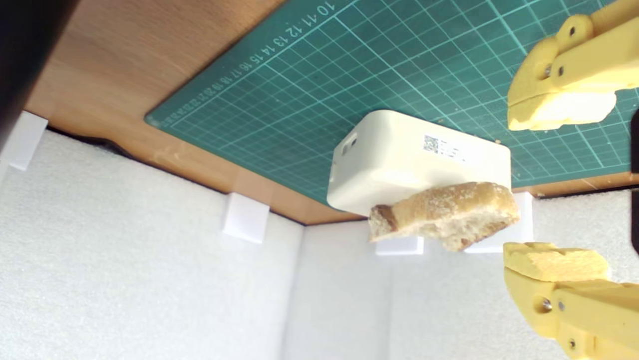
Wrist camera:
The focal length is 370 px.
> What's the depth to the bread at pixel (444, 215), in cm? Round it.
28 centimeters.
> At what distance from the camera does the block at pixel (399, 165) appear, in cm? Round it.
30 centimeters.
> am i right that the surface at (546, 165) is further from camera than the surface at (73, 286)
Write 1 for yes and 0 for no.
0
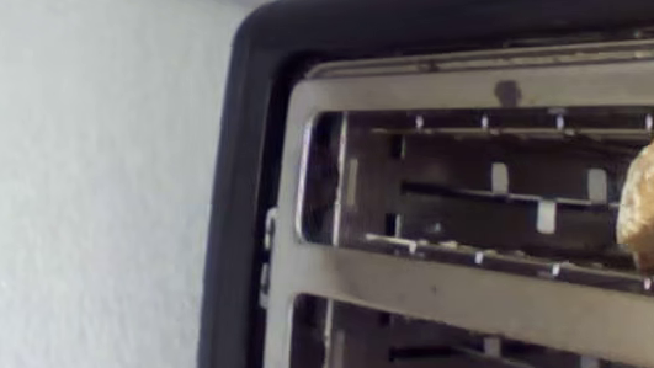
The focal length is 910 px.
> What's the depth to the surface at (570, 312), in cm? Round it.
29 centimeters.
> At what distance from the camera does the surface at (296, 33) appear, in cm? Round it.
39 centimeters.
> am i right that the surface at (325, 241) is further from camera than the surface at (95, 3)
Write 1 for yes and 0 for no.
0
